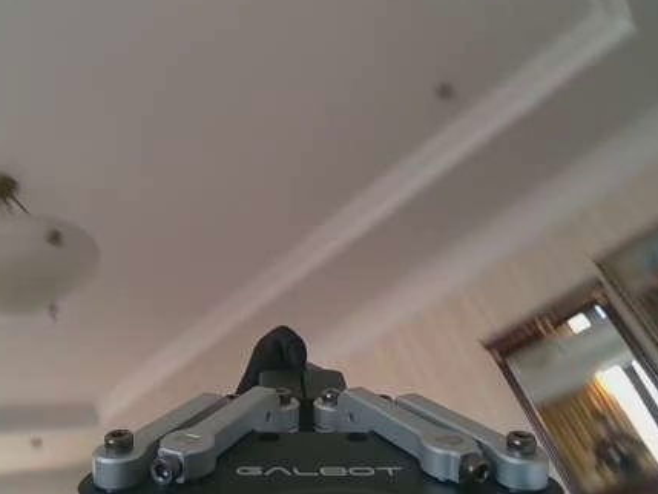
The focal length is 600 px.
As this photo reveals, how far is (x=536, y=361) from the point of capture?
3.149 m

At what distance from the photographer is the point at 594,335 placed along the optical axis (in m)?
3.082

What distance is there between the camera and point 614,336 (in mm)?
3051

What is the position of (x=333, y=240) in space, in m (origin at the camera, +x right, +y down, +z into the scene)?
(0.016, -0.034, 2.956)

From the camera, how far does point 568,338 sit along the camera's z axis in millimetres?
3120

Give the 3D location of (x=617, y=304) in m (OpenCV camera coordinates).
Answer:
(1.380, 0.277, 3.038)

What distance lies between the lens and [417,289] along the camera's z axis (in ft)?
11.334

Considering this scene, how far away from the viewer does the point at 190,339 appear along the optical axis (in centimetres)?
342.6

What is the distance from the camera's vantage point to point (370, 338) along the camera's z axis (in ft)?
11.700

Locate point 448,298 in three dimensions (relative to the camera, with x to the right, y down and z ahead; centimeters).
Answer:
(65.0, 28.3, 340.2)

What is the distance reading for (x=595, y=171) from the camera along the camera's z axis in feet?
10.129

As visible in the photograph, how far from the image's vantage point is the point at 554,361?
313.1cm
